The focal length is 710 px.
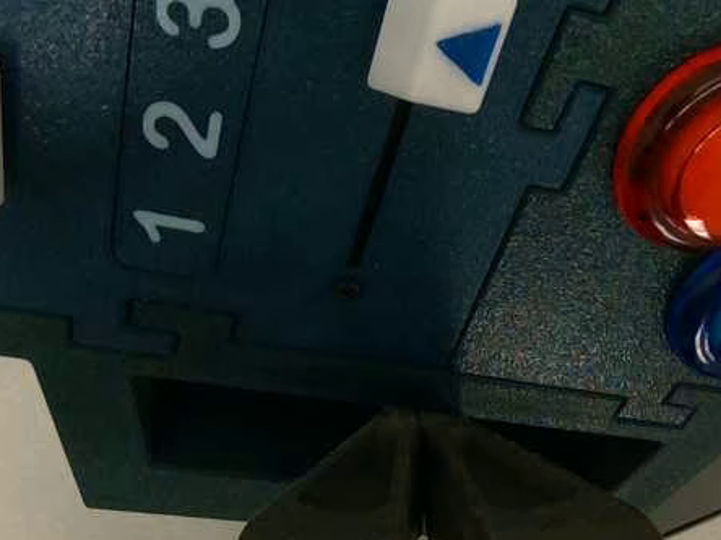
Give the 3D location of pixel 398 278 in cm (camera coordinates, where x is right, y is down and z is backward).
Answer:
(0.5, 0.1, -10.1)

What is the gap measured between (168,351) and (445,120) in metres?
0.053

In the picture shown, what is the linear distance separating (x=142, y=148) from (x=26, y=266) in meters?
0.025

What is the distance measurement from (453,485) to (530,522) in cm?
1.9

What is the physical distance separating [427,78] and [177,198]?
0.118 feet

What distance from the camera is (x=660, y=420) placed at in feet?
0.416

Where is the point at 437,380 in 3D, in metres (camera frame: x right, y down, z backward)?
(0.013, 0.018, -0.114)

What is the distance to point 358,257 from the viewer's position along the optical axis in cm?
9.8

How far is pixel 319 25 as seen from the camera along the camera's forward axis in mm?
79

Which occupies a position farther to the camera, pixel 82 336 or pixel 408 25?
pixel 82 336

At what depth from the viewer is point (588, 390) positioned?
0.119 metres

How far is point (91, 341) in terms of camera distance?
10.3cm

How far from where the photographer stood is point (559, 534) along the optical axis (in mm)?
82

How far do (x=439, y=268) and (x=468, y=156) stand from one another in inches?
0.69

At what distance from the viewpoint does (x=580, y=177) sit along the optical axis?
0.095m

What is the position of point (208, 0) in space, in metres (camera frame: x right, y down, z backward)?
(-0.016, -0.029, -0.077)

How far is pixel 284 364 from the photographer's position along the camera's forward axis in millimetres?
108

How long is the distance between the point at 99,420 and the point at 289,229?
0.050 metres

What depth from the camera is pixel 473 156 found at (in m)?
0.091

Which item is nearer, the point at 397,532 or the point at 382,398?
the point at 397,532
